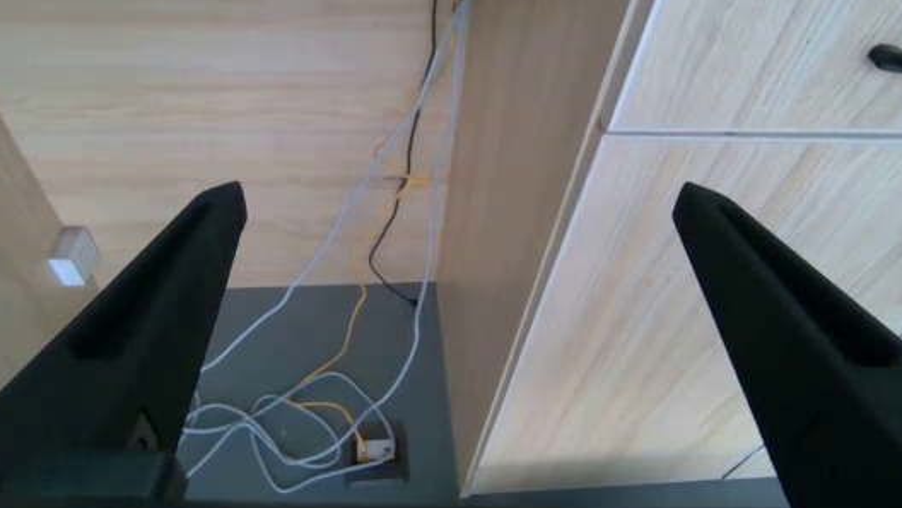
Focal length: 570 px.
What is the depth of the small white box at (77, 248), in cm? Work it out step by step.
True size ~ 10.8 cm
Endpoints: (63, 284), (86, 229)
Size in the image = sqrt((86 - 63)**2 + (284 - 229)**2) = 60 px
Distance from the camera = focal length * true size / size in the image = 570 * 10.8 / 60 = 102.6 cm
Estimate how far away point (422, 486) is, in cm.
102.7
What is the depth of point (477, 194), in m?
0.80
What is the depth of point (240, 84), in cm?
90.3
